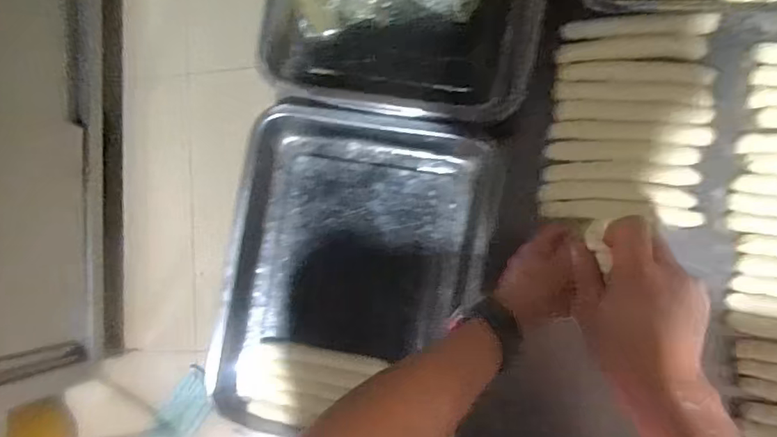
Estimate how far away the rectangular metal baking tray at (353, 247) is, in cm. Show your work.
Edges: (351, 111), (290, 435)
Physical size ≈ 39.0 cm
Size in pixels = √((351 - 290)² + (435 - 111)²) = 330 px
Focal length ≈ 530 px
Distance from the camera = focal length · physical size / size in pixels = 530 · 39.0 / 330 = 62.6 cm
